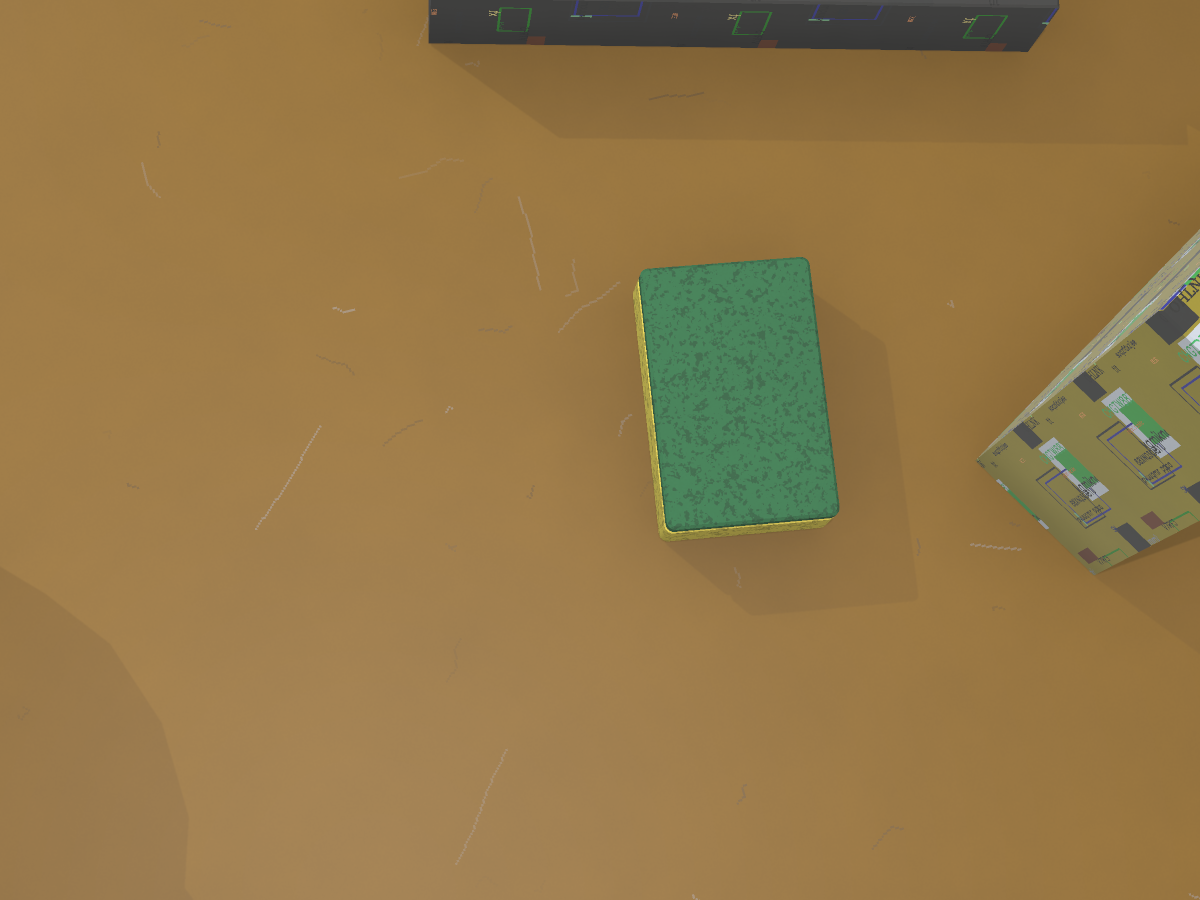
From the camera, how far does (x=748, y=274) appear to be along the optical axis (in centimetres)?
83.0

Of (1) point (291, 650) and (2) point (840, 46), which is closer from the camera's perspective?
(1) point (291, 650)

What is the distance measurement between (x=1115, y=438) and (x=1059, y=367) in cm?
12.5

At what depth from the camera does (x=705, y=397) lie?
2.690 ft

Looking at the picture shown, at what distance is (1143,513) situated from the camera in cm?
76.7

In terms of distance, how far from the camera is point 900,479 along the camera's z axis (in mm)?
848

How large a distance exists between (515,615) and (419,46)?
0.21m

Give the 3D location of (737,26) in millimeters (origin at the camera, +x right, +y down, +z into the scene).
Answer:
(48, -148, 853)

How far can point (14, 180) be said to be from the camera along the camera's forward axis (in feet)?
2.76

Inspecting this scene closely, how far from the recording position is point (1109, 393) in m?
0.72

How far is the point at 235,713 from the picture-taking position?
812 millimetres

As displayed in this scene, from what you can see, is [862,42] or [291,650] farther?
[862,42]

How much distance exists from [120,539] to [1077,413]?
31.9cm

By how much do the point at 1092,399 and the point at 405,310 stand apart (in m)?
0.25

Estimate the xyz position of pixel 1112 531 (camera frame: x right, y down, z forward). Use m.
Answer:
(0.168, 0.027, 0.800)

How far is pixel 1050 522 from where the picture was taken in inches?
33.05
